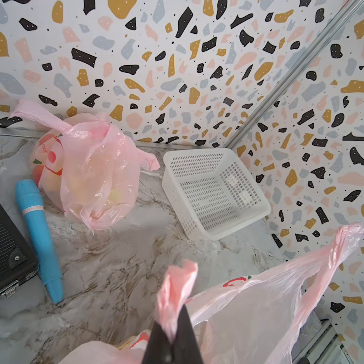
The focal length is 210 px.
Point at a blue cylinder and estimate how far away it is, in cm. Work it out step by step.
Location: (38, 233)
Opposite edges: (22, 180), (61, 301)
Apparent size = √((61 - 22)² + (301 - 180)²) = 127 px
Real size ≈ 23.5 cm
Depth = focal length × real size / apparent size = 210 × 23.5 / 127 = 38.9 cm
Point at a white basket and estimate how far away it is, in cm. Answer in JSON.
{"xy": [215, 191], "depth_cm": 76.9}
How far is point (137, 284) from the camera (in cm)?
46.9
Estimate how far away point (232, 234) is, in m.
0.704
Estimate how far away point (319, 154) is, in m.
0.721
